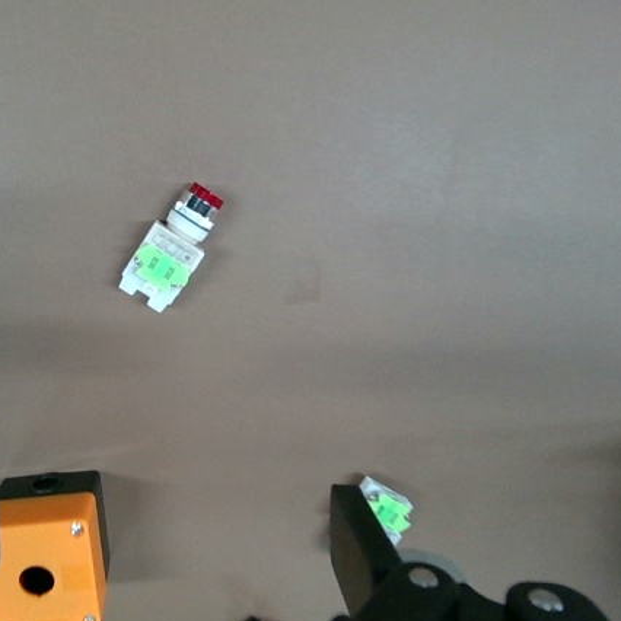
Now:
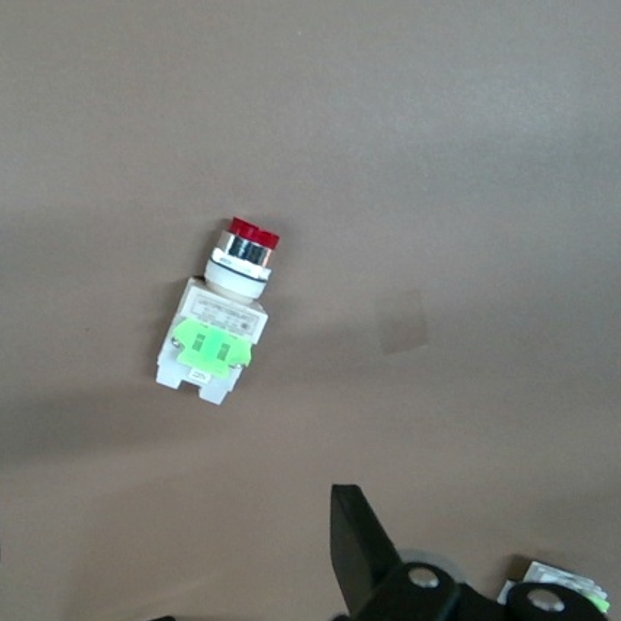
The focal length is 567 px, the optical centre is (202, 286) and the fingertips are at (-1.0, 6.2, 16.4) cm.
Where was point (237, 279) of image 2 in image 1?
[188, 225]
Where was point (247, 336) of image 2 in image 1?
[187, 265]
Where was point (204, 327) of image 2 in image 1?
[159, 253]
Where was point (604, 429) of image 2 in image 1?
[435, 391]
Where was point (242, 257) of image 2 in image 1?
[195, 210]
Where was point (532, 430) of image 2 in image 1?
[384, 382]
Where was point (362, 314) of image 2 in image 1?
[274, 270]
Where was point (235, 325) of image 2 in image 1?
[180, 256]
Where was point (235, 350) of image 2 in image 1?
[177, 273]
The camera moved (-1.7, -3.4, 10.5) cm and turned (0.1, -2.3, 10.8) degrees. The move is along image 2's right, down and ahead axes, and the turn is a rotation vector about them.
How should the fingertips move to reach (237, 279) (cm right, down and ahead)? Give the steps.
Match in image 1: (188, 225)
Lens distortion: small
Without the rotation = (188, 225) rotated by (-0.1, 2.3, -10.8) degrees = (200, 228)
Shift in y = 228 - 279 = -51 px
Pixels from centre = 228 - 286 = -58 px
Depth = (focal length × move down - pixels from centre × move ahead) / shift = (567 × (-3.4) - (-58) × 10.5) / (-51) = (-1927.8 - (-609)) / (-51) = -1318.8 / (-51) = 25.9 cm
Right of the camera = (x - centre x) × depth / focal length = (237 - 202) × 25.9 / 567 = 1.6 cm
Down from the camera = (y - centre y) × depth / focal length = (279 - 286) × 25.9 / 567 = -0.3 cm
Offset = (right, down, depth) - fingertips = (1.6, -0.3, 25.9) - (-1.0, 6.2, 16.4) = (2.6, -6.5, 9.5) cm
If I closed now, would that point be between the fingertips? no
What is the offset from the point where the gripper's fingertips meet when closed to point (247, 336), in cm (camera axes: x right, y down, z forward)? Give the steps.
Match in image 1: (187, 265)
Lens distortion: small
Without the rotation = (187, 265) rotated by (-0.1, 2.3, -10.8) degrees = (206, 267)
Shift in y = 267 - 336 = -69 px
Pixels from centre = 267 - 286 = -19 px
Depth = (focal length × move down - pixels from centre × move ahead) / shift = (567 × (-3.4) - (-19) × 10.5) / (-69) = (-1927.8 - (-199.5)) / (-69) = -1728.3 / (-69) = 25.0 cm
Right of the camera = (x - centre x) × depth / focal length = (247 - 202) × 25.0 / 567 = 2.0 cm
Down from the camera = (y - centre y) × depth / focal length = (336 - 286) × 25.0 / 567 = 2.2 cm
Offset = (right, down, depth) - fingertips = (2.0, 2.2, 25.0) - (-1.0, 6.2, 16.4) = (3.0, -4.0, 8.6) cm
If I closed now, would that point be between the fingertips? no
